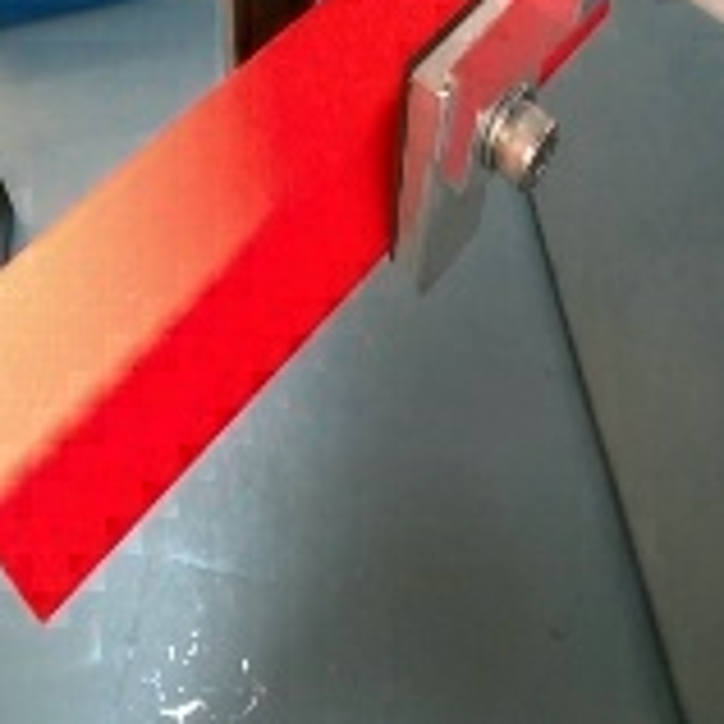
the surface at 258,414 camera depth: 30 cm
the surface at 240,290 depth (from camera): 12 cm
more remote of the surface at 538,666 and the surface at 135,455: the surface at 538,666
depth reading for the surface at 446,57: 11 cm
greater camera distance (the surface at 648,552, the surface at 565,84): the surface at 565,84
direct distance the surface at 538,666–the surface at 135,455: 20 cm
